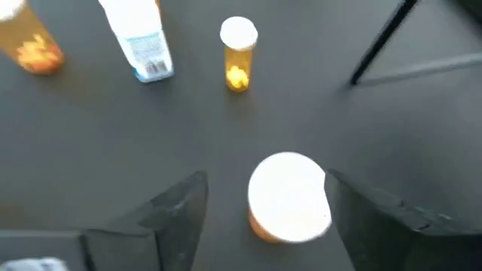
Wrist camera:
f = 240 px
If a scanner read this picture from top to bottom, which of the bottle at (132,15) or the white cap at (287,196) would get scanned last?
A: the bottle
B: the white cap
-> B
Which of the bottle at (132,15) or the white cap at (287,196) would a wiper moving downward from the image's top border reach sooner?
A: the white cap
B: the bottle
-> B
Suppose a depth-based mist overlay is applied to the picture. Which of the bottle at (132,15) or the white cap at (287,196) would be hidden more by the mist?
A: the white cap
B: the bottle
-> B
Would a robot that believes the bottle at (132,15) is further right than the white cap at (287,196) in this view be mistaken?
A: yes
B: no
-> A
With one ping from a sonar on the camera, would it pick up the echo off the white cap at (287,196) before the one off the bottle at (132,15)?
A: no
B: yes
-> B
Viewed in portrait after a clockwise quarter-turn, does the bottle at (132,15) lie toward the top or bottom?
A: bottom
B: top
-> B
